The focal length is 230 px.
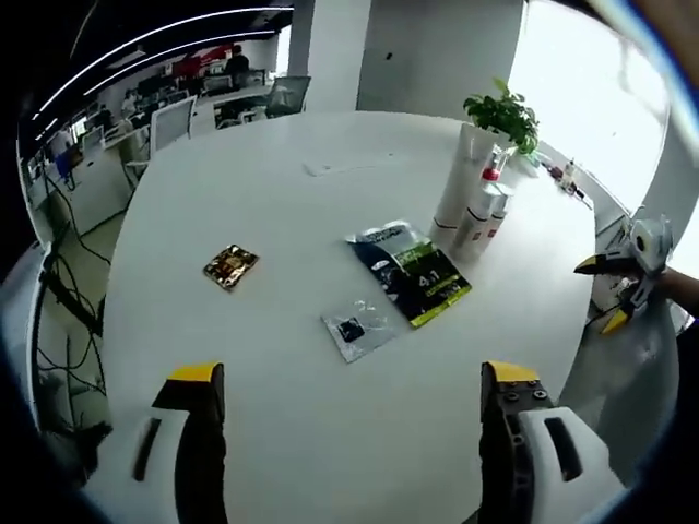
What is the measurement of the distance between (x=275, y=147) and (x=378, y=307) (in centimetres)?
52.4

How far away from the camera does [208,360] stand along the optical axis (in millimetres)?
189

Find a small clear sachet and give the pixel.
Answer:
[355, 326]

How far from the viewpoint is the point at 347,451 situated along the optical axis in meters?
0.152

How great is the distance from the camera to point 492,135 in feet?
0.723

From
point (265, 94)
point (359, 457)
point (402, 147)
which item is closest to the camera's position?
point (359, 457)

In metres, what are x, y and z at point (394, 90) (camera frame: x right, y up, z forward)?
(0.566, 2.381, 2.524)

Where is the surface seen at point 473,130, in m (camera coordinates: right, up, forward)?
(0.141, 0.155, 0.214)

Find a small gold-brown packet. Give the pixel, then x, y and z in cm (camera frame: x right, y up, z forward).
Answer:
(229, 264), at (-16.4, -0.4, 27.4)

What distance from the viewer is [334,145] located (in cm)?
58.0

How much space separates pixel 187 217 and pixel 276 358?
0.311 metres

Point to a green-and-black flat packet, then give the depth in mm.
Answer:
(413, 273), 291 mm

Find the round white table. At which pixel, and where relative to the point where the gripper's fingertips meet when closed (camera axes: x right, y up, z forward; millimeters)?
[284,328], offset (-71, -20, 104)

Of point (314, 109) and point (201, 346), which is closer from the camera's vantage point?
point (201, 346)

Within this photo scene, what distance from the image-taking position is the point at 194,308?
0.226 meters

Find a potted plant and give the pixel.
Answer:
(502, 115)

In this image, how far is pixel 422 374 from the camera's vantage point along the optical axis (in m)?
0.207

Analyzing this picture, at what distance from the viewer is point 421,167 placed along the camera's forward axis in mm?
537

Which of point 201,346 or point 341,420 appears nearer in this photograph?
point 341,420

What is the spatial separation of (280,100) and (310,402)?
7.482 ft

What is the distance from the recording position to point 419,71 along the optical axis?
83.03 inches

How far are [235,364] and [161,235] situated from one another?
28.5 centimetres
